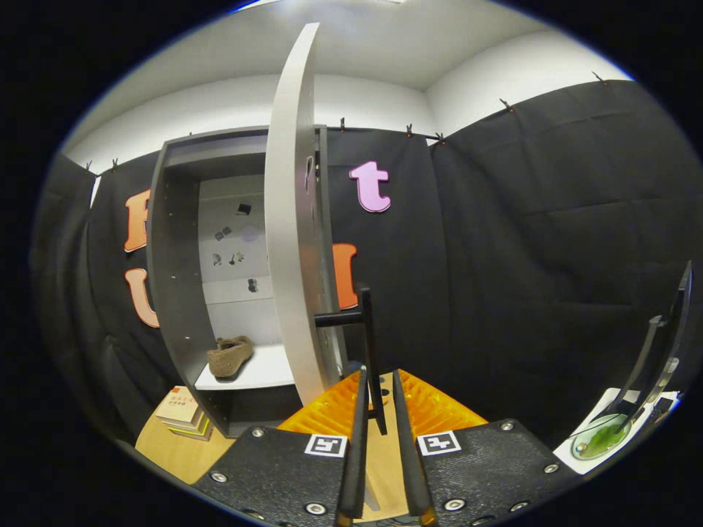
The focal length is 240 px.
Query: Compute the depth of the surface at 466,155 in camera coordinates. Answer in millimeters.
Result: 858
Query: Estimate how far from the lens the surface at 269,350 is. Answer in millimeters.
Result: 605
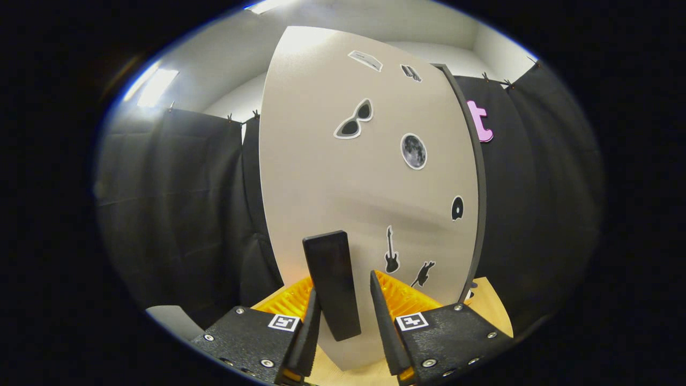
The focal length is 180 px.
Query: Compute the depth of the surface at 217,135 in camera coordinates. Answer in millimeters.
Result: 831
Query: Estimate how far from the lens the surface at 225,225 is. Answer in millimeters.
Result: 818
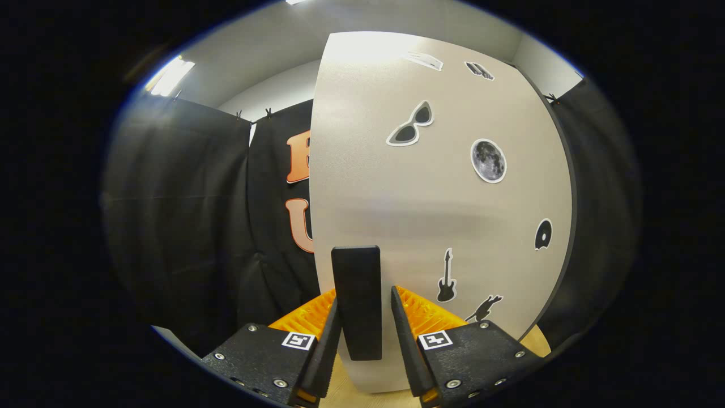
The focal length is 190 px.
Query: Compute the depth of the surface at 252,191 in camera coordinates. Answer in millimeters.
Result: 866
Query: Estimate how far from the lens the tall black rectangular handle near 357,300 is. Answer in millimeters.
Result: 123
